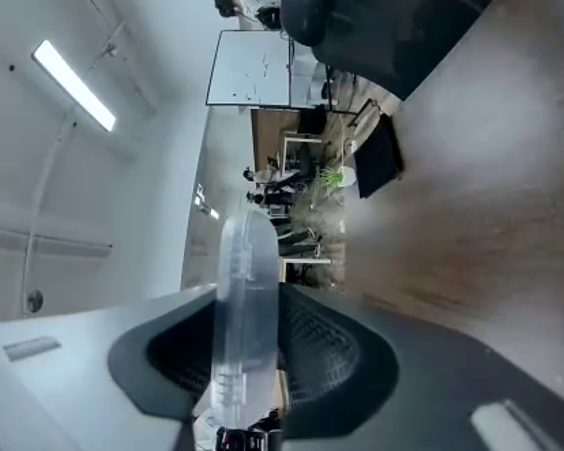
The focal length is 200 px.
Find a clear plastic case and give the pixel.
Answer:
(243, 255)

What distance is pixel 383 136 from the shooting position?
0.448 meters

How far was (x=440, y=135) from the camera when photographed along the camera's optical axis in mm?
285

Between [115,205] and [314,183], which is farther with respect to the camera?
[314,183]

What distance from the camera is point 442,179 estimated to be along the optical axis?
0.298m

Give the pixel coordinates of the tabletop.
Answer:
(531, 199)

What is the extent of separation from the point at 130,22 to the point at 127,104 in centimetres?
129.3

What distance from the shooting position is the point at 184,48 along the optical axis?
2.080m

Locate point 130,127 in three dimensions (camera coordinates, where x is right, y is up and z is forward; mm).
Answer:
(-2523, 1560, 2618)

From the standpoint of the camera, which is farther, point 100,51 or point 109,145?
point 109,145

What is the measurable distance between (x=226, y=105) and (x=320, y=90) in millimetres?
2057

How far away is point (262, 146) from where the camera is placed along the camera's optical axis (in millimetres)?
5141

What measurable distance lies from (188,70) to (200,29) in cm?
80.6

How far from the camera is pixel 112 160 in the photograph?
2502mm

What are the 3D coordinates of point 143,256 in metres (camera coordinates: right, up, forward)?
(-2.090, -0.547, 2.777)

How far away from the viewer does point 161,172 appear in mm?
2951

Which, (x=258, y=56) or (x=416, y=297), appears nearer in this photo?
(x=416, y=297)

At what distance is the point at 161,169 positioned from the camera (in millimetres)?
2954

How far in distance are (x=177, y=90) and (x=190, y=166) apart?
151.4 cm
